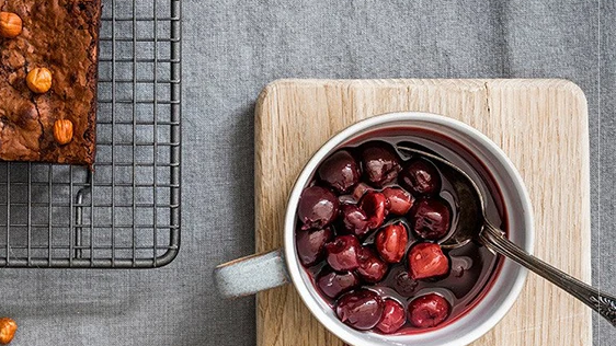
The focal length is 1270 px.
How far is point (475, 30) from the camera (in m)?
0.678
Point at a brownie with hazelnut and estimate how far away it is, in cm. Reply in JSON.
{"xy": [37, 73], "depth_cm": 61.9}
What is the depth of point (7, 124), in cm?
62.4
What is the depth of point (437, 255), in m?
0.612
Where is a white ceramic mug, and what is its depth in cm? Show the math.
Location: (401, 342)
Endpoints: (228, 297), (526, 189)
Size in the image = sqrt((526 - 228)**2 + (297 - 189)**2) = 317 px
Real size ~ 15.2 cm
Depth = focal length * real size / size in the image = 1270 * 15.2 / 317 = 60.9 cm
